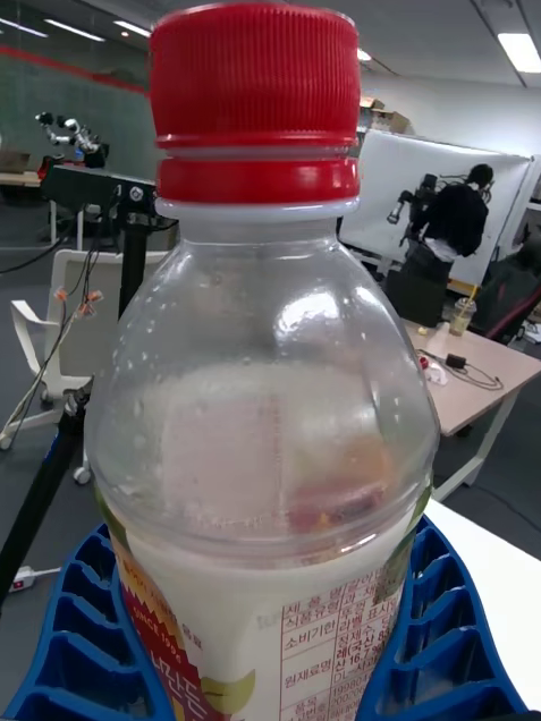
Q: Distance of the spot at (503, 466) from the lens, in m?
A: Approximately 2.63 m.
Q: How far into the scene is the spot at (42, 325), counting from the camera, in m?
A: Approximately 1.60 m.
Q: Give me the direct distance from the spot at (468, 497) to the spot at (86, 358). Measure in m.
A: Approximately 2.00 m.
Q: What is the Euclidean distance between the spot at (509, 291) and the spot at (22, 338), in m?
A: Approximately 2.57 m.
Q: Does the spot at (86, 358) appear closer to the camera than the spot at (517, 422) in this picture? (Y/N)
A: Y.
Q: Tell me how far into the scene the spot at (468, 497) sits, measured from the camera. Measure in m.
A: Approximately 2.33 m.
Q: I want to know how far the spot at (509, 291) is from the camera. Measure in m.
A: Approximately 2.63 m.
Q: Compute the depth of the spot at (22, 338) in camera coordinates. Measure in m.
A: Approximately 1.71 m.
